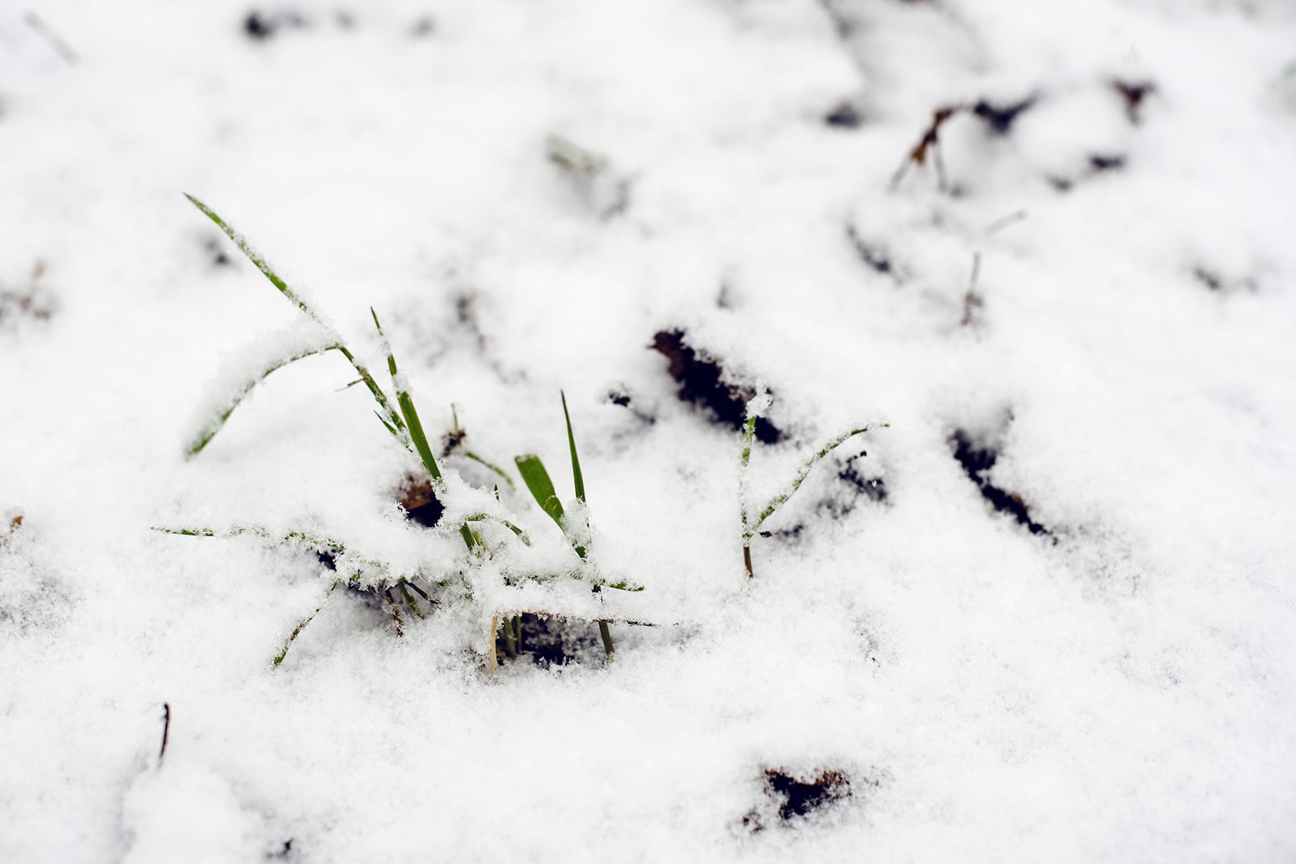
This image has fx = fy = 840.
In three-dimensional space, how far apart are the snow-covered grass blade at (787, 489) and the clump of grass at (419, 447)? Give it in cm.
8.6cm

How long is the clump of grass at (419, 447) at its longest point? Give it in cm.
14.1cm

